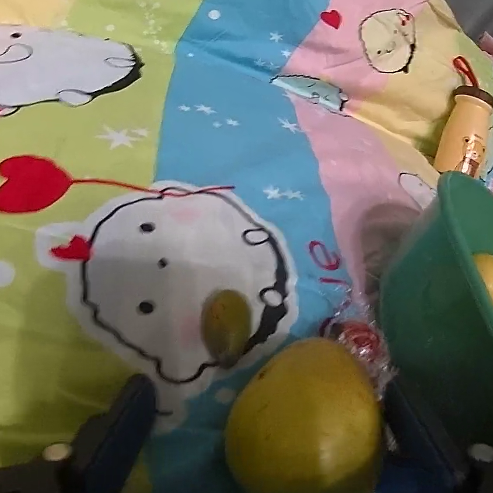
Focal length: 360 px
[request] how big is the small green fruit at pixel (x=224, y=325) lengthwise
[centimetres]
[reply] 3.1 centimeters
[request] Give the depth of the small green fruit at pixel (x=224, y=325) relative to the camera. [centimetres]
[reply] 13.7 centimeters
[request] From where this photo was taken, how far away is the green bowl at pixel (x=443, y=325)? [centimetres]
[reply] 14.2 centimeters
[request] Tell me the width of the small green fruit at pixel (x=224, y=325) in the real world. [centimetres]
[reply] 2.1 centimeters
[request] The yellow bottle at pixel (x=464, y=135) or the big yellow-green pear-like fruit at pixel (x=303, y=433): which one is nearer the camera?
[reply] the big yellow-green pear-like fruit
